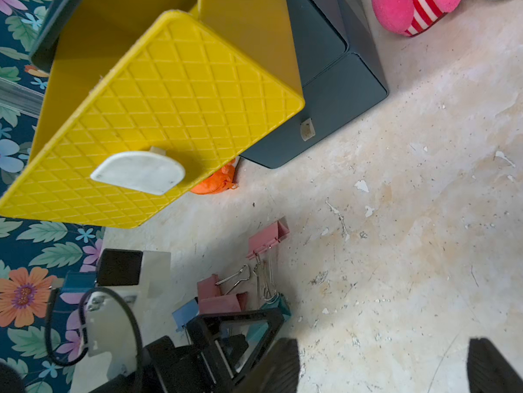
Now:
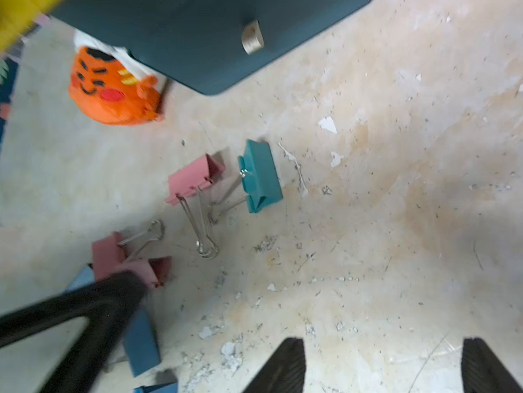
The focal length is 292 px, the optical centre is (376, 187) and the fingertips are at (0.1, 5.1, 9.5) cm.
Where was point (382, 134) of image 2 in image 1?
[401, 191]
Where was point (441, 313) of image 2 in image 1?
[451, 321]
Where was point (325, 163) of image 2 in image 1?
[361, 214]
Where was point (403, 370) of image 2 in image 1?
[426, 366]
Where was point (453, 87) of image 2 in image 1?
[450, 154]
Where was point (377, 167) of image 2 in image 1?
[399, 215]
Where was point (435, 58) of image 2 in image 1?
[436, 134]
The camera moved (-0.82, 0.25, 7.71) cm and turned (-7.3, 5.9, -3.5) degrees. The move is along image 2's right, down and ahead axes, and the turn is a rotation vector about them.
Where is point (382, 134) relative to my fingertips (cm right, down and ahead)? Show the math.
Same point in image 1: (401, 191)
Lens distortion: small, but non-square pixels can throw off triangulation
Depth ≈ 20.6 cm
Right of the camera ≈ 0.4 cm
Down from the camera ≈ -3.5 cm
From the fingertips = (right, down, depth) - fingertips = (0.4, -3.5, 20.6) - (0.1, 5.1, 9.5) = (0.3, -8.6, 11.1) cm
Between the fingers? no
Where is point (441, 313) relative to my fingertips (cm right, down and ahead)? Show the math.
Same point in image 1: (451, 321)
Lens distortion: small, but non-square pixels can throw off triangulation
Depth ≈ 16.9 cm
Right of the camera ≈ 3.7 cm
Down from the camera ≈ 6.8 cm
From the fingertips = (right, down, depth) - fingertips = (3.7, 6.8, 16.9) - (0.1, 5.1, 9.5) = (3.6, 1.7, 7.4) cm
Between the fingers? no
